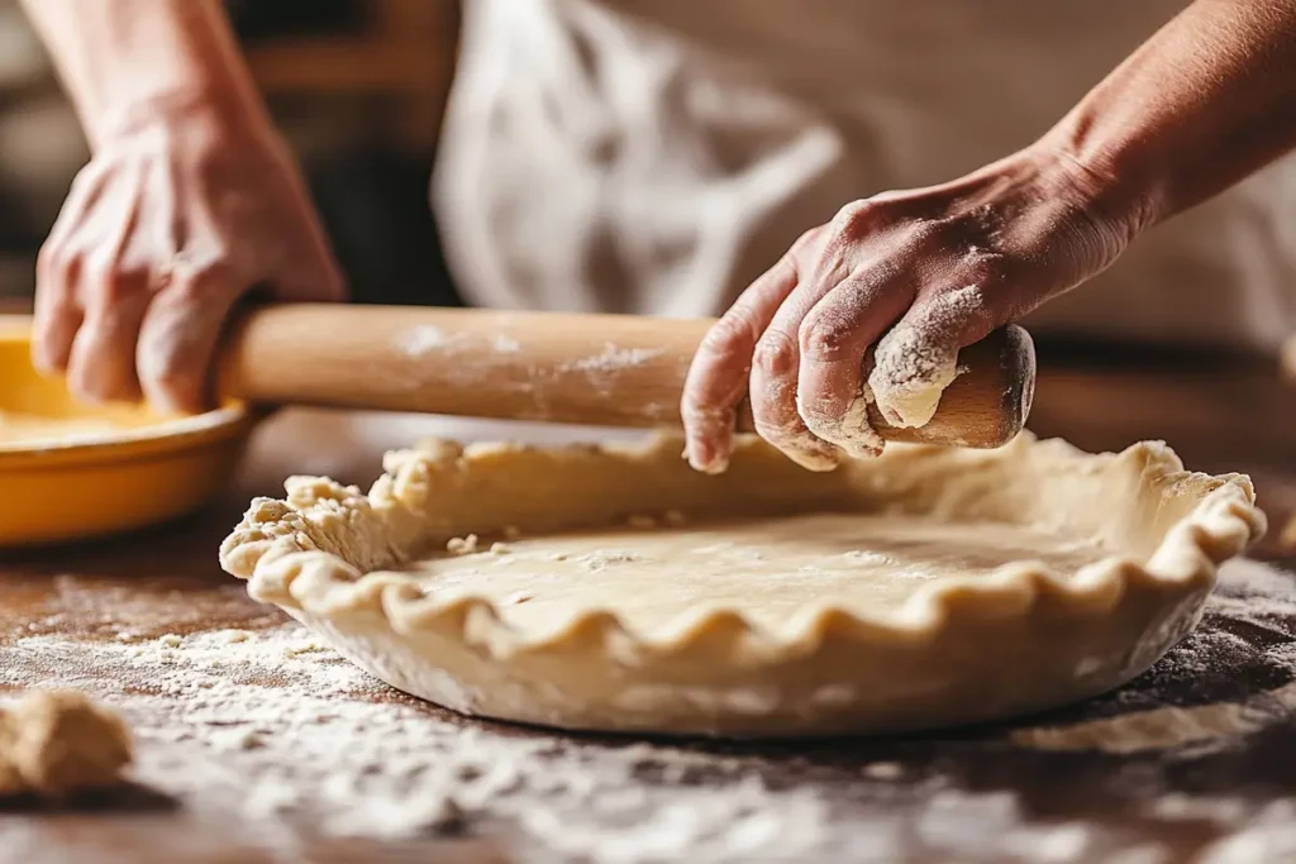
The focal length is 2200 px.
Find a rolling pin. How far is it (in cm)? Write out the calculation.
Pixel: (554, 370)
Edge pixels: (224, 349), (1028, 395)
Size in the image = √((1028 - 224)² + (395 - 349)²) = 805 px
Actual size ≈ 22.0 cm
Distance = focal length · actual size / size in the image = 2200 · 22.0 / 805 = 60.1 cm
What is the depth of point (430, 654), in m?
0.45
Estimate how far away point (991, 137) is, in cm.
83.0
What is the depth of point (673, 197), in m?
0.87
